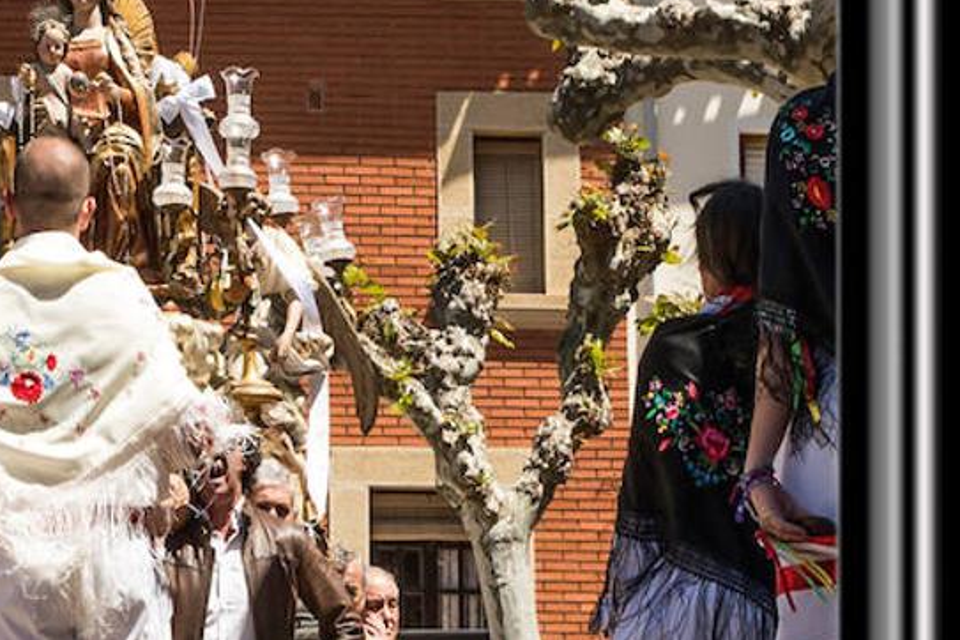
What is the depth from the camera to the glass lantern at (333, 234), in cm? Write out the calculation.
Edge pixels: (320, 198), (337, 264)
Physical span across the view ≈ 30.1 cm
Span in pixels = sqrt((337 - 320)^2 + (264 - 198)^2) = 68 px
Focal length ≈ 3360 px
Depth = focal length * physical span / span in pixels = 3360 * 30.1 / 68 = 1487.3 cm
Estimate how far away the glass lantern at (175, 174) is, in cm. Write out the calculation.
Edge pixels: (172, 140), (172, 209)
Physical span across the view ≈ 27.7 cm
Span in pixels = 209 - 140 = 69 px
Depth = focal length * physical span / span in pixels = 3360 * 27.7 / 69 = 1348.9 cm
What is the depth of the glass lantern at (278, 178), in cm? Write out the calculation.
Edge pixels: (274, 148), (283, 215)
Physical span across the view ≈ 28.8 cm
Span in pixels = sqrt((283 - 274)^2 + (215 - 148)^2) = 68 px
Depth = focal length * physical span / span in pixels = 3360 * 28.8 / 68 = 1423.1 cm
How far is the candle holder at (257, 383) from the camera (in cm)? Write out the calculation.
Edge pixels: (237, 339), (271, 406)
Physical span across the view ≈ 29.7 cm
Span in pixels = sqrt((271 - 237)^2 + (406 - 339)^2) = 75 px
Depth = focal length * physical span / span in pixels = 3360 * 29.7 / 75 = 1330.6 cm
